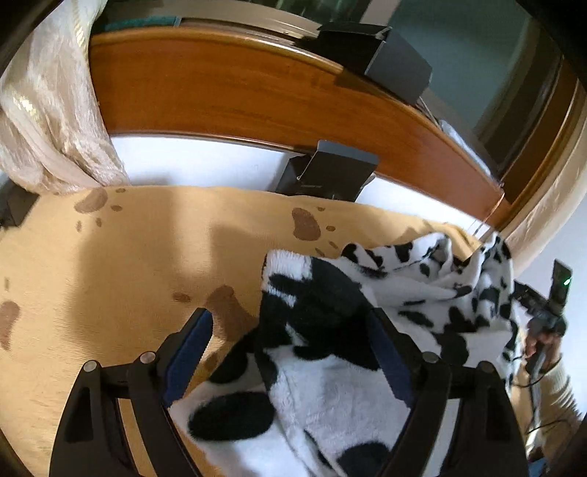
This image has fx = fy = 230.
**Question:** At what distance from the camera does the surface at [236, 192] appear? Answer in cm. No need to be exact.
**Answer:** Looks like 24 cm.

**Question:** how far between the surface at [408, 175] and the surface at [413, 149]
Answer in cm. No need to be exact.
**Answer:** About 5 cm, straight-line.

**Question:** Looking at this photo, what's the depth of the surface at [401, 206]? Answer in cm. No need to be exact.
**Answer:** It's about 37 cm away.

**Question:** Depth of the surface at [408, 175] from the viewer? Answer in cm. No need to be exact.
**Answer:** 30 cm or so.

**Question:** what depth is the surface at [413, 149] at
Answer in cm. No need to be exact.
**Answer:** Depth: 26 cm.

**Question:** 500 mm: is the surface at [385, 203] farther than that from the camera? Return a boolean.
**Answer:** False

